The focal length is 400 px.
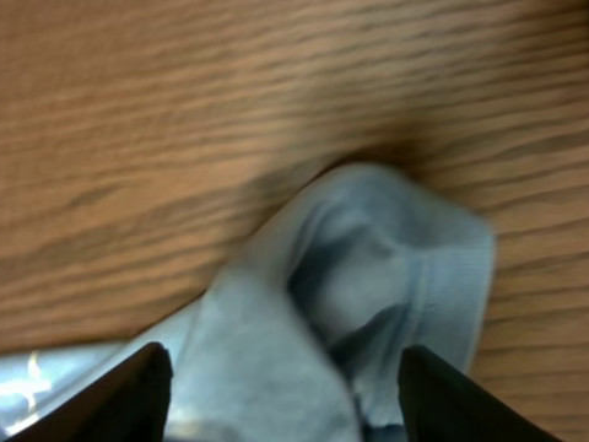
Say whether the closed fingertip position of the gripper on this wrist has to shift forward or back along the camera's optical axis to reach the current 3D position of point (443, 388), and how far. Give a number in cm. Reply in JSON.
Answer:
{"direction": "back", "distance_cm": 2.4}

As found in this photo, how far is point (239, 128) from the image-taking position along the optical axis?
133 mm

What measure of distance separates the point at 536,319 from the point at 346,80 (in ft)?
0.33

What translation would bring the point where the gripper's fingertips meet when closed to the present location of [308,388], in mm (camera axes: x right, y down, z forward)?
(7, 21, 38)

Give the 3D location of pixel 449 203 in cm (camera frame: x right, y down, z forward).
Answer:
(4.9, -0.6, 12.7)

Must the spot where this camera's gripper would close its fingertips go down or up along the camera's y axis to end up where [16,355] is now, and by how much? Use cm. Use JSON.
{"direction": "down", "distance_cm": 2.4}

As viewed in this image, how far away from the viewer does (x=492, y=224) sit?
127 millimetres

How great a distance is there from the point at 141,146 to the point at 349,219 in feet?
0.25

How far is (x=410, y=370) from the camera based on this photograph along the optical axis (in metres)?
0.09

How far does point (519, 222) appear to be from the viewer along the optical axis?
12.6cm

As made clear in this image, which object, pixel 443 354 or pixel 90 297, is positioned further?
pixel 90 297

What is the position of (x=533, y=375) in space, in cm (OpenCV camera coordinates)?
(8.1, 5.2, 13.6)

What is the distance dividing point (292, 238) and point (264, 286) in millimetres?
18

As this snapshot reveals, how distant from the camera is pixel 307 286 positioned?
0.430 feet

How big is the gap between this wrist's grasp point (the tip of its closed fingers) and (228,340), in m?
0.04

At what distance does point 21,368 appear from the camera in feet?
0.54

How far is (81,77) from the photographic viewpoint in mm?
137

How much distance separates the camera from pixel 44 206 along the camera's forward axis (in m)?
0.15

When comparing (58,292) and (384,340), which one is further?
(58,292)

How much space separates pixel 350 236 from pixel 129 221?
0.08 meters

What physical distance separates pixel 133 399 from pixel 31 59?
0.13 m

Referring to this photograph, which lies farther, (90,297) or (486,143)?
(90,297)

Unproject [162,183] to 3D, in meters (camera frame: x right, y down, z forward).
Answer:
(-0.047, -0.013, 0.142)

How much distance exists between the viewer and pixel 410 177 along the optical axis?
12.8 centimetres

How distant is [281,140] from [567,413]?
134mm
